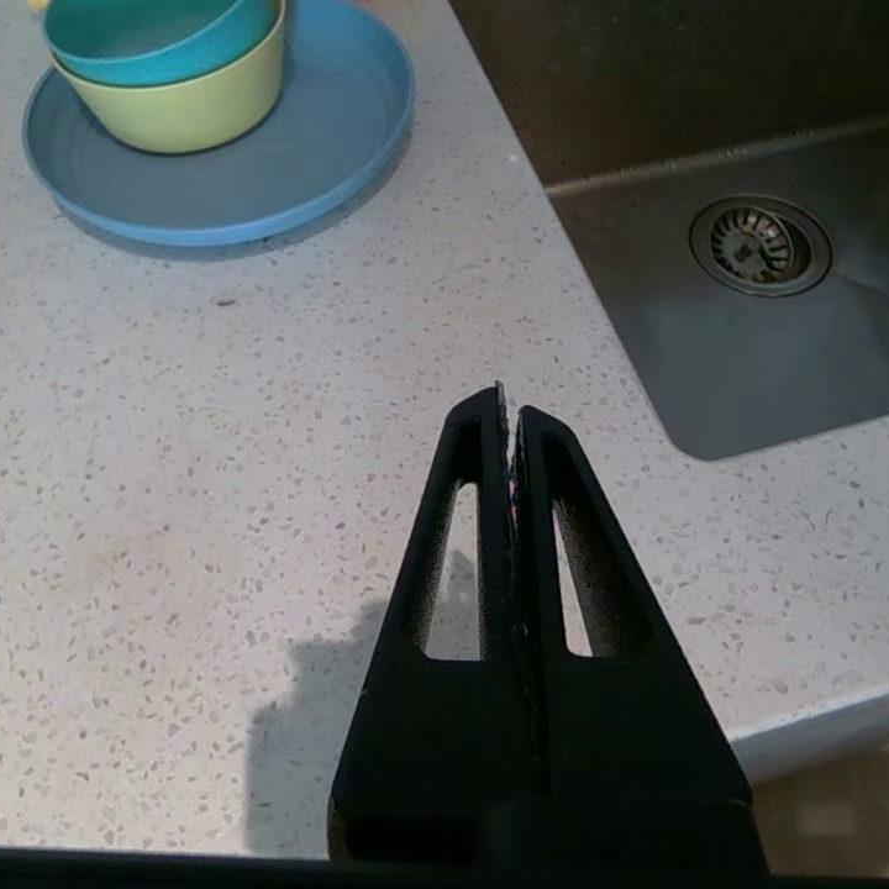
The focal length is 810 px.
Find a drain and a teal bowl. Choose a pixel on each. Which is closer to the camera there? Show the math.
Drain: at (759, 245), depth ≈ 69.1 cm
Teal bowl: at (183, 51), depth ≈ 37.2 cm
Depths: 37.2 < 69.1
Answer: teal bowl
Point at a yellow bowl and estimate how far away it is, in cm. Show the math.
Position in the image: (172, 119)
Edge pixels: (93, 114), (283, 64)
Size in pixels = √((283 − 93)² + (114 − 64)²) = 196 px
True size ≈ 9.8 cm
Distance = focal length × true size ÷ size in pixels = 810 × 9.8 ÷ 196 = 40.5 cm
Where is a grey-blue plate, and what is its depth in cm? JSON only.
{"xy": [221, 195], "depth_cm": 40.4}
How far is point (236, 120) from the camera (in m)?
0.414
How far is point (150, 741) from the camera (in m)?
0.275
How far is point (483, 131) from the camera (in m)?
0.437
